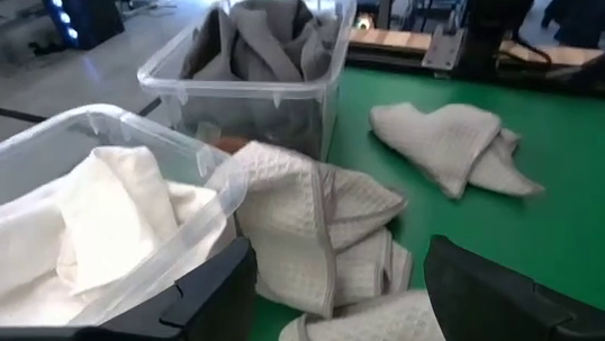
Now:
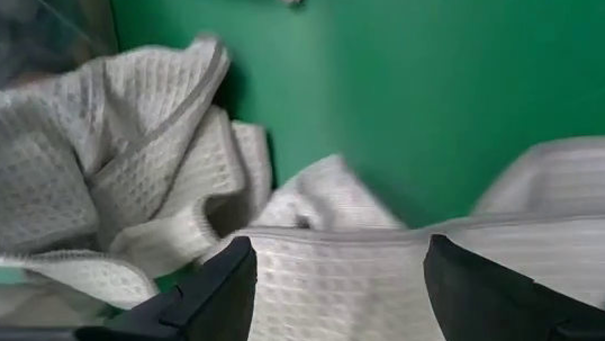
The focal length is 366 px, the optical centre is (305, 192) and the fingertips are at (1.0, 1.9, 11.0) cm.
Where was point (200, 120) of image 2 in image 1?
[376, 229]
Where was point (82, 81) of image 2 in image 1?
[327, 170]
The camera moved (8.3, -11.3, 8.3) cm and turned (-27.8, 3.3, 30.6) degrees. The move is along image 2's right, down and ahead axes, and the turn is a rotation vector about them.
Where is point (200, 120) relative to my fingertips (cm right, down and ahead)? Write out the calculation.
Match in image 1: (376, 229)
Lens distortion: small
Without the rotation = (376, 229) rotated by (27.8, -3.3, -30.6) degrees = (320, 12)
Disparity in x = 320 - 200 = 120 px
Pixels from centre = 320 - 305 = 15 px
Depth = (focal length * move right - pixels from centre * move ahead) / disparity = (366 * 8.3 - 15 * 8.3) / 120 = (3037.8 - 124.5) / 120 = 2913.3 / 120 = 24.3 cm
Right of the camera = (x - centre x) * depth / focal length = (200 - 305) * 24.3 / 366 = -7.0 cm
Down from the camera = (y - centre y) * depth / focal length = (120 - 192) * 24.3 / 366 = -4.8 cm
From the fingertips = (right, down, depth) - fingertips = (-7.0, -4.8, 24.3) - (1.0, 1.9, 11.0) = (-8.0, -6.7, 13.3) cm
Between the fingers? no
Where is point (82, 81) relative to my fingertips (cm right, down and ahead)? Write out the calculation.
Match in image 1: (327, 170)
Lens distortion: small
Without the rotation = (327, 170) rotated by (27.8, -3.3, -30.6) degrees = (239, -24)
Disparity in x = 239 - 82 = 157 px
Pixels from centre = 239 - 305 = -66 px
Depth = (focal length * move right - pixels from centre * move ahead) / disparity = (366 * 8.3 - (-66) * 8.3) / 157 = (3037.8 - (-547.8)) / 157 = 3585.6 / 157 = 22.8 cm
Right of the camera ~ -14.1 cm
Down from the camera ~ -7.0 cm
From the fingertips = (right, down, depth) - fingertips = (-14.1, -7.0, 22.8) - (1.0, 1.9, 11.0) = (-15.1, -8.9, 11.8) cm
Between the fingers? no
